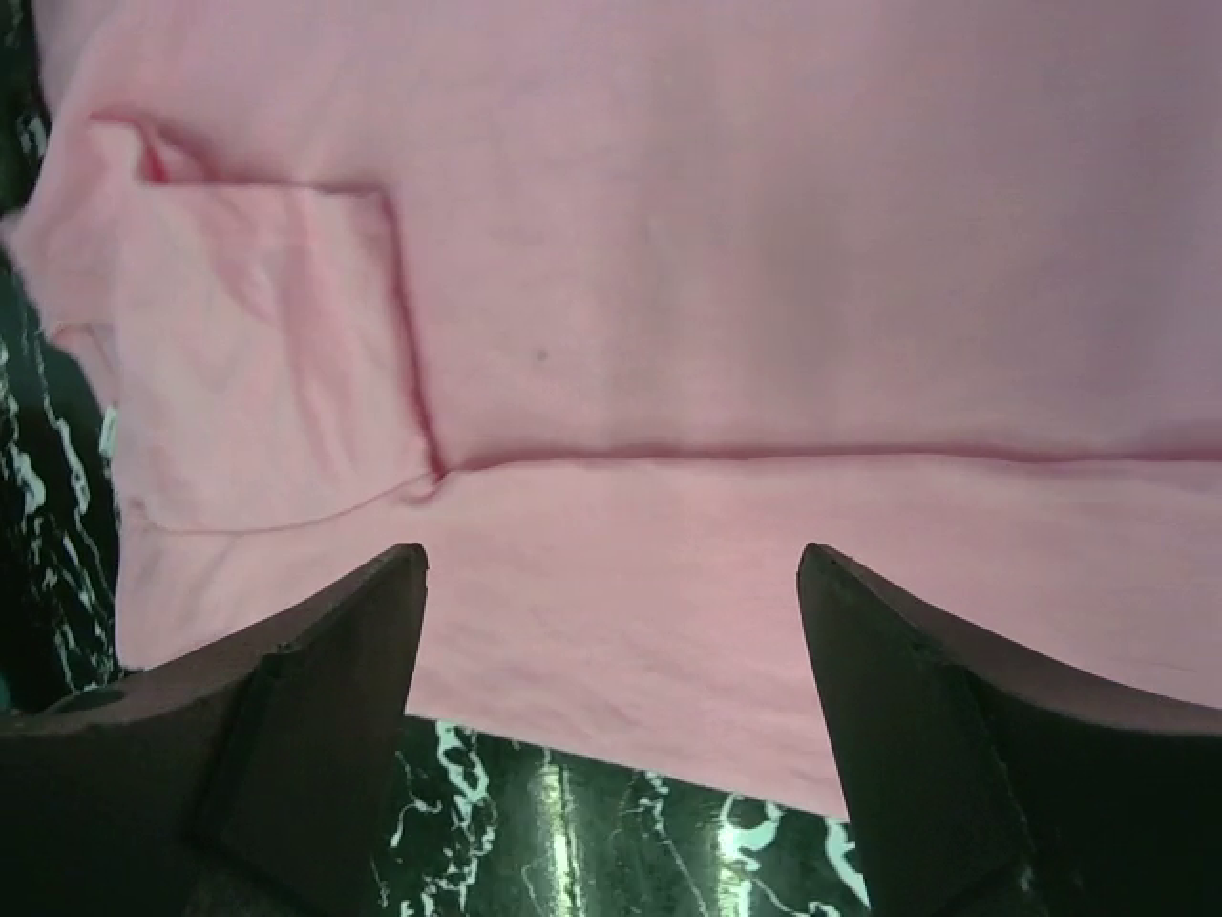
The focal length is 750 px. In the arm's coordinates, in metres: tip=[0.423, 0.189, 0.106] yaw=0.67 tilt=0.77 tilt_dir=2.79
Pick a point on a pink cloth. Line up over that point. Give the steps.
Pink cloth: at (608, 300)
Where the gripper would land: (751, 466)
Error right in the image ≈ -0.048 m
Error up in the image ≈ 0.051 m
Image right, in the arm's axes = (cos(yaw), sin(yaw)) = (cos(0.67), sin(0.67)) = (0.784, 0.621)
Image up, in the arm's axes = (-sin(yaw), cos(yaw)) = (-0.621, 0.784)
Move = error right · image right + error up · image up = -0.048 · (0.784, 0.621) + 0.051 · (-0.621, 0.784) = (-0.069, 0.010) m
Goal = tip + move = (0.423, 0.189) + (-0.069, 0.010) = (0.354, 0.199) m
Length of the move = √((-0.069)² + 0.010²) = 0.070 m
Already lined up (within 0.02 m)? 0.070 ≥ 0.02, so no
